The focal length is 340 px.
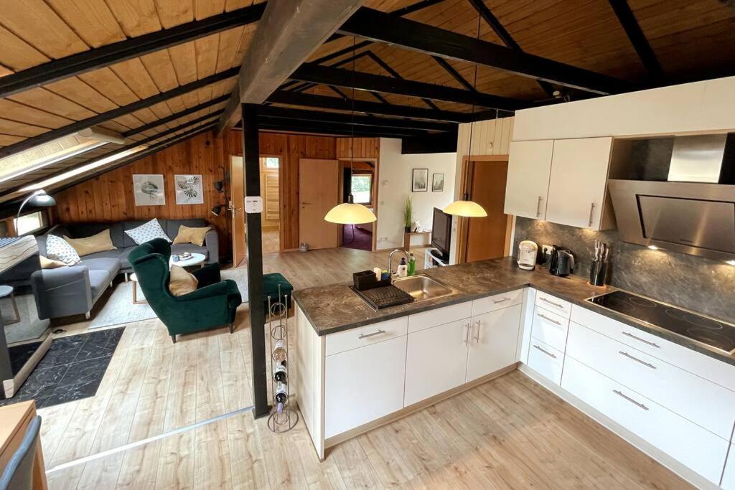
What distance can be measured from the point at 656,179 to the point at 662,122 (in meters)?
0.55

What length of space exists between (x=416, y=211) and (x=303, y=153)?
280 cm

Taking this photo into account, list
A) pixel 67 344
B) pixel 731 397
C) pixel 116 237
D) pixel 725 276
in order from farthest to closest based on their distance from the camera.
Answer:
1. pixel 116 237
2. pixel 67 344
3. pixel 725 276
4. pixel 731 397

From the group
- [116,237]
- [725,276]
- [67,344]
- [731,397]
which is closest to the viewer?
[731,397]

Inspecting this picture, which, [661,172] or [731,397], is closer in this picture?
[731,397]

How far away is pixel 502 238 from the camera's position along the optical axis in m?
4.41

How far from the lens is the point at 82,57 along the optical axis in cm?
105

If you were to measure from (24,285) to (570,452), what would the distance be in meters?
4.62

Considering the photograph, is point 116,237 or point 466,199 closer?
point 466,199

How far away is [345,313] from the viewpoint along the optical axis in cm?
223

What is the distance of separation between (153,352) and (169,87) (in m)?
2.65

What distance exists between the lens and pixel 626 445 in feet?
7.75

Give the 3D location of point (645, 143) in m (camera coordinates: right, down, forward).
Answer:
(2.07, -0.75, 2.56)

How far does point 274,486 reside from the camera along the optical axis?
203 centimetres

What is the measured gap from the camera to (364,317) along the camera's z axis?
2182mm

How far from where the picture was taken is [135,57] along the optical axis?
115 centimetres

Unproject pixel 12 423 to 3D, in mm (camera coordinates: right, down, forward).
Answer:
(-1485, 748, 1436)

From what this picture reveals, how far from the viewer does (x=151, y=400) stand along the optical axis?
2.73 meters

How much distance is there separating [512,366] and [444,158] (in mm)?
5650

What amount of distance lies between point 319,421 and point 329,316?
26.0 inches

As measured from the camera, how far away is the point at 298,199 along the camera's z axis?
7.31 metres

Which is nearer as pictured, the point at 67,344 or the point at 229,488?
the point at 229,488

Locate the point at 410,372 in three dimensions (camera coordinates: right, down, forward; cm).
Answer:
(31, 92, 247)
